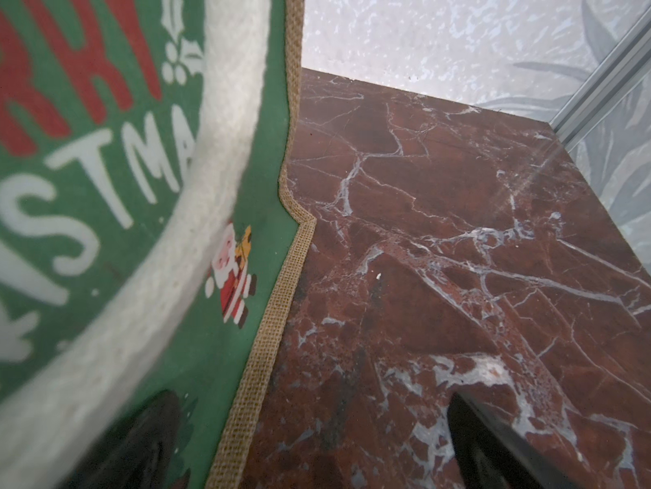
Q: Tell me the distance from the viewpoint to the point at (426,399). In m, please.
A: about 0.160 m
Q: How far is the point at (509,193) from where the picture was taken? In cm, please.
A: about 28.8 cm
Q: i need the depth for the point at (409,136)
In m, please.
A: about 0.313 m
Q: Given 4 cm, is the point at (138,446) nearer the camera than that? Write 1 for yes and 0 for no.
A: 0
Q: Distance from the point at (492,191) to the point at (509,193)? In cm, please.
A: about 2.0 cm
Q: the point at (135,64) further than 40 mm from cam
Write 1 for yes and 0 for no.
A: 1
